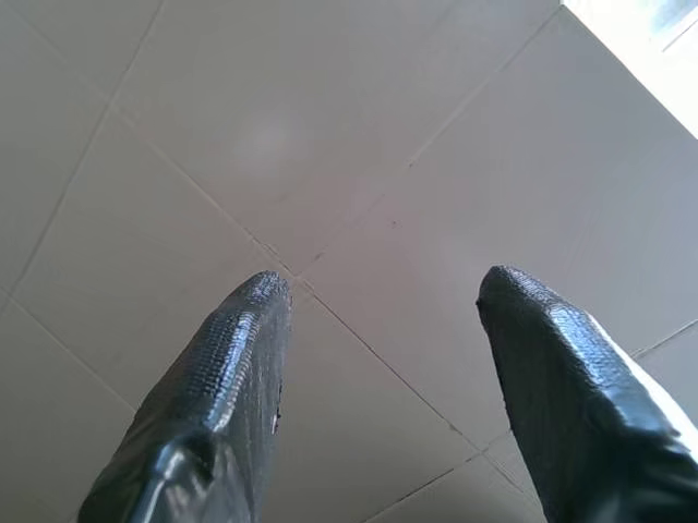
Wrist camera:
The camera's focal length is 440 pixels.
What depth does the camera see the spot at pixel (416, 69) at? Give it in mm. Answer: 282 mm
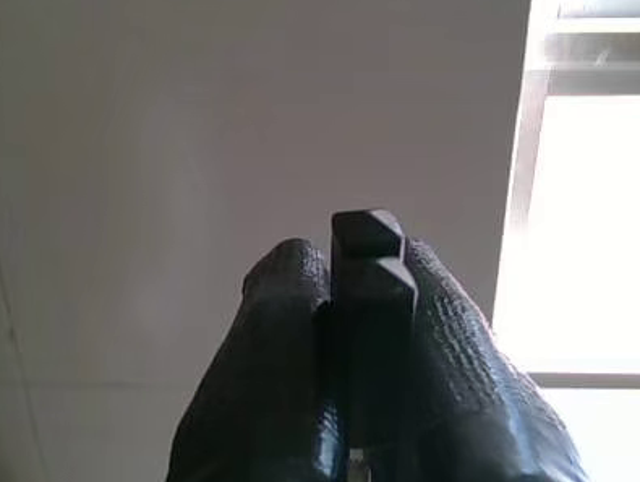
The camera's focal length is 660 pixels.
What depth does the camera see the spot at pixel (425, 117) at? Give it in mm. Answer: 296 mm
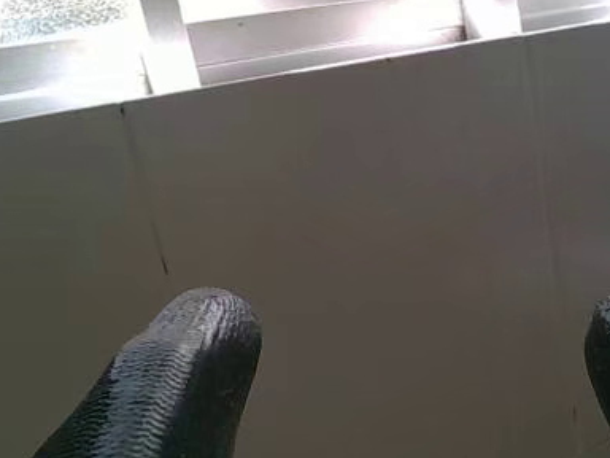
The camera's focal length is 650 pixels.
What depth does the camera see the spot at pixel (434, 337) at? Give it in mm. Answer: 334 mm
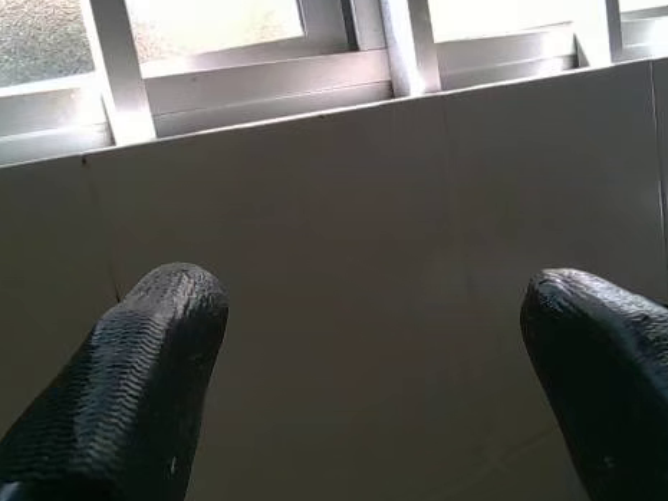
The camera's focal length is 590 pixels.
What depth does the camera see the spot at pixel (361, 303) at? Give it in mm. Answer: 338 mm
